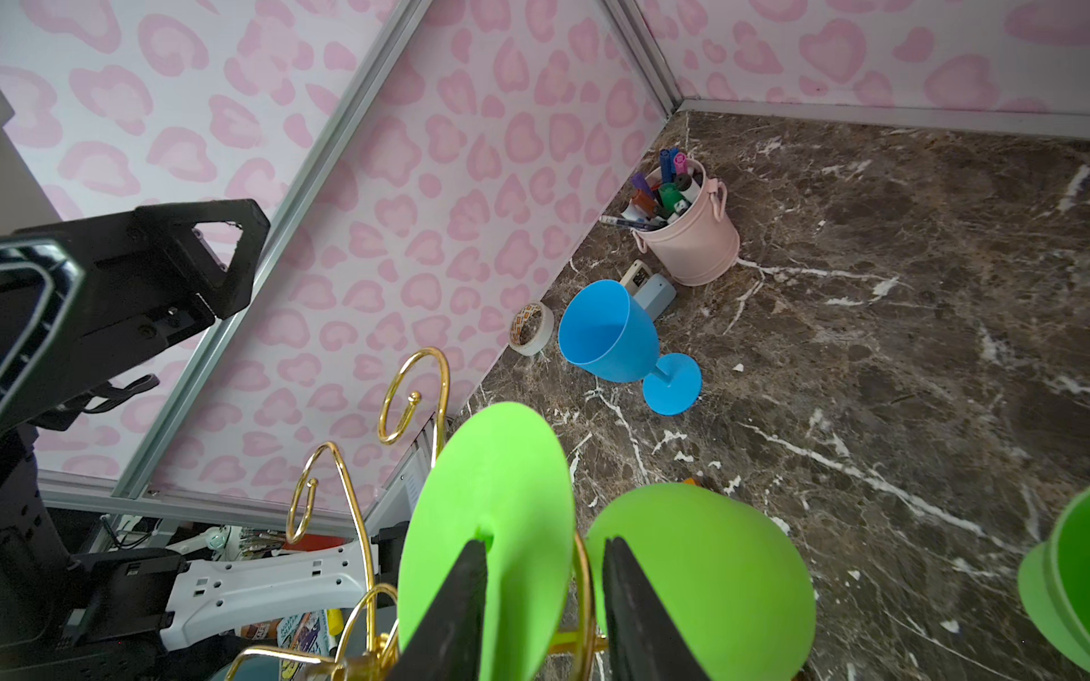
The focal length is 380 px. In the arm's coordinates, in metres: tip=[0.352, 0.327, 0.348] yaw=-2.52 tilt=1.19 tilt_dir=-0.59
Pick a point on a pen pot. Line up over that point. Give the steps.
Pen pot: at (694, 244)
Going straight down, the gripper lands at: (543, 559)
Error right in the picture ≈ -0.002 m
Error up in the picture ≈ 0.318 m
Picture right, in the arm's axes = (cos(yaw), sin(yaw)) = (cos(-2.52), sin(-2.52)) = (-0.813, -0.582)
Picture up, in the arm's axes = (-sin(yaw), cos(yaw)) = (0.582, -0.813)
Move = error right × picture right + error up × picture up = -0.002 × (-0.813, -0.582) + 0.318 × (0.582, -0.813) = (0.187, -0.257) m
Goal = tip + move = (0.352, 0.327) + (0.187, -0.257) = (0.539, 0.070) m
Distance to move = √(0.187² + (-0.257)²) = 0.318 m
Lined up to begin with (within 0.02 m)? 0.318 ≥ 0.02, so no
